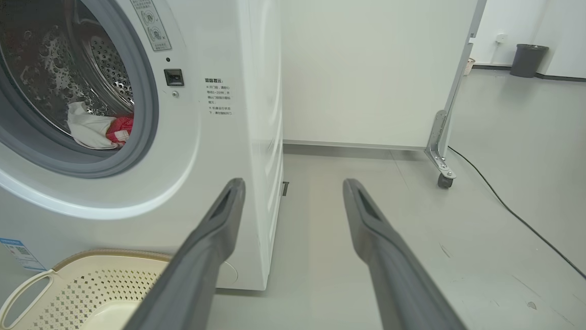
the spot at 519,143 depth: 122 cm.
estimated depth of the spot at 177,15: 27 cm.
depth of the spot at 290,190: 88 cm.
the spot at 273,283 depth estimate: 56 cm.
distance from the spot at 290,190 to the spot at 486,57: 345 cm.
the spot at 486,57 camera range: 305 cm.
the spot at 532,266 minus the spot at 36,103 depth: 17 cm.
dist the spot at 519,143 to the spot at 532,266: 86 cm.
